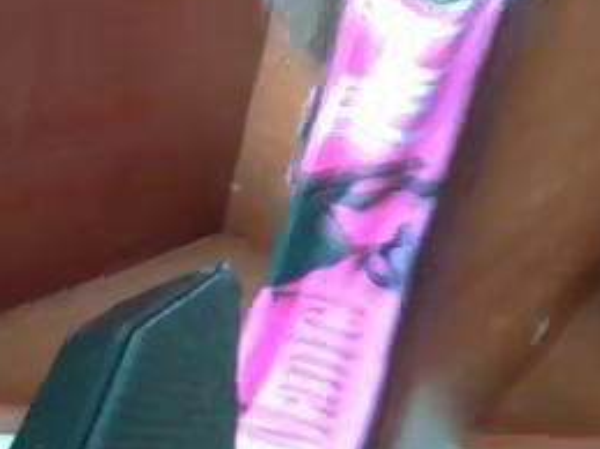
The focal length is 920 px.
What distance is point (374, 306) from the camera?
155 mm

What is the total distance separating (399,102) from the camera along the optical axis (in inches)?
5.73

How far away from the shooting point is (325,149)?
0.15 meters

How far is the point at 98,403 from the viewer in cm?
8.1

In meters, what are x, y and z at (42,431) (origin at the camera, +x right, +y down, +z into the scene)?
(-0.022, 0.018, 0.082)

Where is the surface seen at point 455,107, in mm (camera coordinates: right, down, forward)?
(26, -19, 147)

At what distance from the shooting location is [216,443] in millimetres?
102

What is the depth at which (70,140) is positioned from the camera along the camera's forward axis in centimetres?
31.8

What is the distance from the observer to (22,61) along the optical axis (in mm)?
282

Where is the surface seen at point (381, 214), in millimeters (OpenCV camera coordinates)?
(14, -2, 153)

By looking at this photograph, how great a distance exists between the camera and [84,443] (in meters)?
0.08

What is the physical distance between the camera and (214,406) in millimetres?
103
